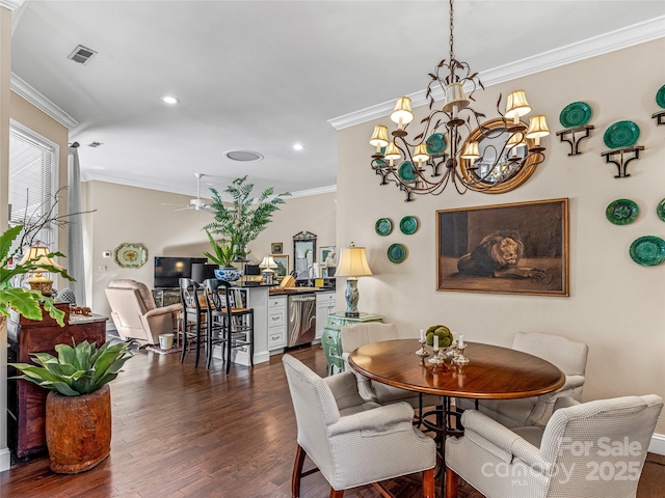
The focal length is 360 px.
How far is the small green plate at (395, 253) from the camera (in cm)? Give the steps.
Endpoints: (397, 242), (397, 264)
True size ~ 22.5 cm
Size in pixels = 264 - 242 = 22 px
Depth = focal length * true size / size in pixels = 360 * 22.5 / 22 = 368.2 cm
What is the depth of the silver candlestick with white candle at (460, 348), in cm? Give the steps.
Endpoints: (463, 335), (456, 364)
True size ~ 17.5 cm
Size in pixels = sqrt((463 - 456)**2 + (364 - 335)**2) = 30 px
Depth = focal length * true size / size in pixels = 360 * 17.5 / 30 = 210.0 cm
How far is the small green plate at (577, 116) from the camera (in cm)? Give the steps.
Endpoints: (559, 114), (592, 114)
True size ~ 25.8 cm
Size in pixels = 592 - 559 = 33 px
Depth = focal length * true size / size in pixels = 360 * 25.8 / 33 = 281.5 cm
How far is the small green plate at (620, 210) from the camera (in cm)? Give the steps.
Endpoints: (605, 212), (639, 212)
True size ~ 25.2 cm
Size in pixels = 639 - 605 = 34 px
Depth = focal length * true size / size in pixels = 360 * 25.2 / 34 = 266.8 cm
